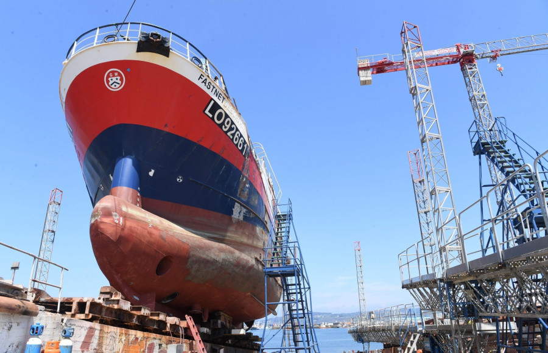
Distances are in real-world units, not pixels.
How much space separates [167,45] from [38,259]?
19.9 feet

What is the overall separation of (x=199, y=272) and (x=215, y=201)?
2.20m

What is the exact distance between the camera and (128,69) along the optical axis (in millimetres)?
9656

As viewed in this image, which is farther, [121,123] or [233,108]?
[233,108]

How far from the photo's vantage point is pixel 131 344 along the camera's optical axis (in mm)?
7684

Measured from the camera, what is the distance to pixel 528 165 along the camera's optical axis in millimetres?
5859

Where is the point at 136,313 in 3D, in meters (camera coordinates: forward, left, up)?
(7.98, 2.94, -2.92)

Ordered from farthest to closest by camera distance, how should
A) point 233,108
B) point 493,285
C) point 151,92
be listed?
point 233,108
point 151,92
point 493,285

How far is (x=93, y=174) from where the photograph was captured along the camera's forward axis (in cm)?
1167

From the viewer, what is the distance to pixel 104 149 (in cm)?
1037

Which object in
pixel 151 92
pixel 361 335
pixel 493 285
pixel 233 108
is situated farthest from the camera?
pixel 361 335

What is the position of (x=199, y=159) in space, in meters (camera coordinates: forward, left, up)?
(10.70, 2.14, 0.48)

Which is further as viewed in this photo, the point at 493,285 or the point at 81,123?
the point at 81,123

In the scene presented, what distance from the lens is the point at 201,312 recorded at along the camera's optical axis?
1150cm

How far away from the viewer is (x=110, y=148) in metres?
10.2

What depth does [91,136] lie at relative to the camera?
1050cm

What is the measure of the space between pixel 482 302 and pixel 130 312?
26.9 ft

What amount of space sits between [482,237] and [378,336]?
74.7 ft

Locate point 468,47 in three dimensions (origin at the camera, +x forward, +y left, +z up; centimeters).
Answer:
(2845, -1481, 980)

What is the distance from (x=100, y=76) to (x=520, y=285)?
10.3 m

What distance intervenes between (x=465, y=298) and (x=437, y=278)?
0.94 metres

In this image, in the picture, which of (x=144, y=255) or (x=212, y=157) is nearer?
(x=144, y=255)

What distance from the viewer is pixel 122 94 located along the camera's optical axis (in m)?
9.77
